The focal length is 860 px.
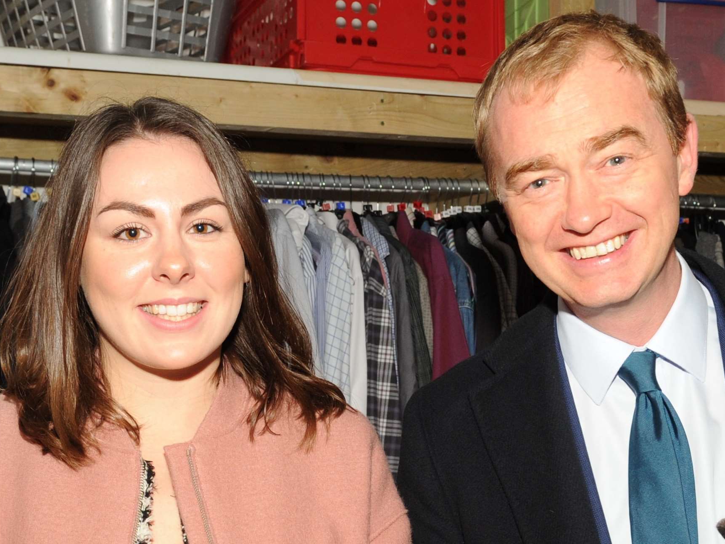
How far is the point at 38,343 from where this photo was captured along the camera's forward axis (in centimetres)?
158

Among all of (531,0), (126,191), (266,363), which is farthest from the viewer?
(531,0)

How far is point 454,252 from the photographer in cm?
271

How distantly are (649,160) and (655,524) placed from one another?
0.62 metres

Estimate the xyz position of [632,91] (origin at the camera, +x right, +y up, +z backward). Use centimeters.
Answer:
(48, 32, -154)

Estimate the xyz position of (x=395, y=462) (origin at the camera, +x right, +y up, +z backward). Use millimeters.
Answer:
(91, -529, -2396)

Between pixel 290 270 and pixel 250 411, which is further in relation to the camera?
pixel 290 270

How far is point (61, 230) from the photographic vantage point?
1.50 metres

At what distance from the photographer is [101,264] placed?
4.77 ft

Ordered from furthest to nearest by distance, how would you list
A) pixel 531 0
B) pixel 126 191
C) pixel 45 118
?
pixel 531 0 > pixel 45 118 > pixel 126 191

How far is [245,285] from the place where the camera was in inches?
68.3

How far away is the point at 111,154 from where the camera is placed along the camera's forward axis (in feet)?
4.97

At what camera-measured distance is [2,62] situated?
2.08 meters

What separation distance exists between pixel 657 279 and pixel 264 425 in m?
0.76

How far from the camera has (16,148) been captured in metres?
2.87

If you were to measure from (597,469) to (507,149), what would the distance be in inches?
23.7

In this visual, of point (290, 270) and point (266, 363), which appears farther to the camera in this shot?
point (290, 270)

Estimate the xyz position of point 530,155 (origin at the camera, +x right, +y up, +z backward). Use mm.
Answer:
(301, 209, -1548)

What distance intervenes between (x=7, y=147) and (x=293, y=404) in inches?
67.8

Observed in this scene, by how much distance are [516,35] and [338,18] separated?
0.81 metres

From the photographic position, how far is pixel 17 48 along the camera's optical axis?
2.10m

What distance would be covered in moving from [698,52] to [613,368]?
161 centimetres

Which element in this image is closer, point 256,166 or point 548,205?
point 548,205
